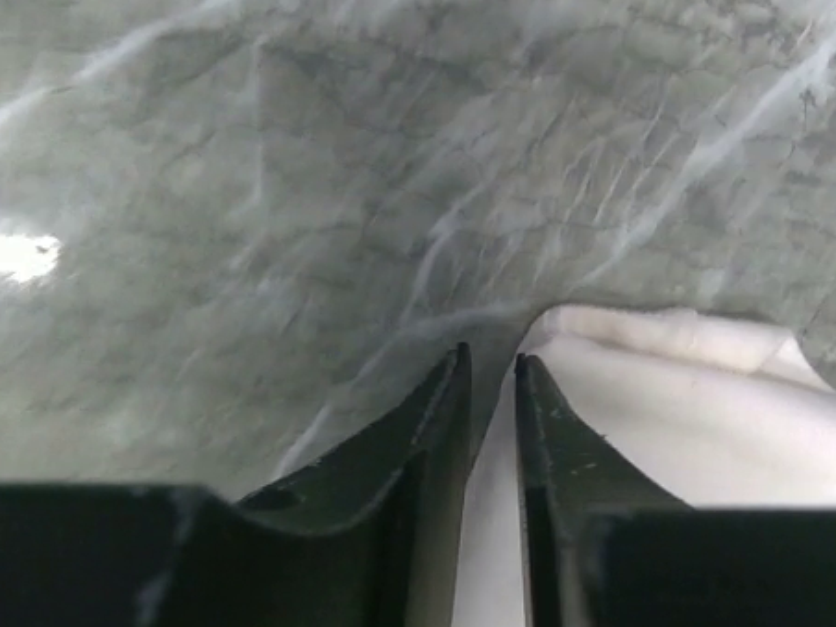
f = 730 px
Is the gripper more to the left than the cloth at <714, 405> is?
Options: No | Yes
Yes
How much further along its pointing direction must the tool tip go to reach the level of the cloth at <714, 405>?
7 mm.
